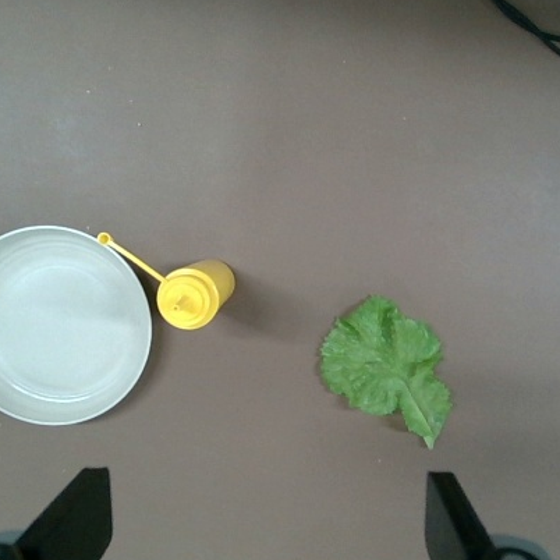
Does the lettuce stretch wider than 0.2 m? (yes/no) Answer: no
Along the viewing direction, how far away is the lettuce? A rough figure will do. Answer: 0.56 m
